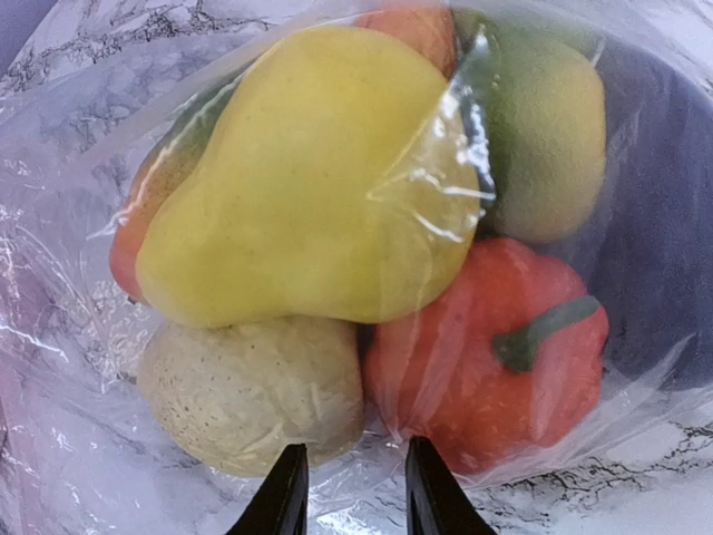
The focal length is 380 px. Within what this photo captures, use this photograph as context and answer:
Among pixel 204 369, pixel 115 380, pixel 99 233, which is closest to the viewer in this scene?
pixel 204 369

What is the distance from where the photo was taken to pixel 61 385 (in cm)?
18.3

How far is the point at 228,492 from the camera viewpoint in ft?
0.50

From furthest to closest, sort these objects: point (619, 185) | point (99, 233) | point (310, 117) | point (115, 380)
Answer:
1. point (99, 233)
2. point (115, 380)
3. point (619, 185)
4. point (310, 117)

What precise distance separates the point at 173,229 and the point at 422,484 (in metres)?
0.08

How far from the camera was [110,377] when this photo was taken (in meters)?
0.18

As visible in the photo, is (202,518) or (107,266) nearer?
(202,518)

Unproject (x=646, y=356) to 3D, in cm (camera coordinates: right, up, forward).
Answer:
(13.1, -4.0, 13.0)

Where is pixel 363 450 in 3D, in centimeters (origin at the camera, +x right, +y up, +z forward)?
(0.6, -7.6, 14.4)

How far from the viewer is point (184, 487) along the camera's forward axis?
0.16m

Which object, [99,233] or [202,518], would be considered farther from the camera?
[99,233]

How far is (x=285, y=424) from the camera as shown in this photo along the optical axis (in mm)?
106

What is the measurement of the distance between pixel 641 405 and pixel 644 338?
30mm

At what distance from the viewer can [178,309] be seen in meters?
0.09

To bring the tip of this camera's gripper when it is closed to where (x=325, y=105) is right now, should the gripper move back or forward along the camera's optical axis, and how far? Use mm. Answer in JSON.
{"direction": "back", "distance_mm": 20}

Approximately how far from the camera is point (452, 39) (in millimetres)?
122

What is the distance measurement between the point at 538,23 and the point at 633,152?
0.10 meters

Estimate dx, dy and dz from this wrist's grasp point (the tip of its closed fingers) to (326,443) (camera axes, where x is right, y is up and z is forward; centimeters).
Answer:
(-0.9, -0.5, 1.9)

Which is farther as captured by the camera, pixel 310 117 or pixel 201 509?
pixel 201 509

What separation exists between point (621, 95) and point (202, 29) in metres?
0.27

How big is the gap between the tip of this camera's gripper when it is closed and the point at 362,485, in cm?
6.4

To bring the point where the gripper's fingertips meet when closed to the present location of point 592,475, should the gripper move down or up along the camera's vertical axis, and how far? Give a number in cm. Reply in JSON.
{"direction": "down", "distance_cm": 3.9}

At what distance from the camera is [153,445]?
0.16 meters

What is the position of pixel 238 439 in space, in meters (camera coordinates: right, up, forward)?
(-0.032, -0.052, 0.102)

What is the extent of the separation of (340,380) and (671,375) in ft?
0.49

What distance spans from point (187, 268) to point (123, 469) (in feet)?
0.53

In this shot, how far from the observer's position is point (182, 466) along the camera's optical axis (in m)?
0.16
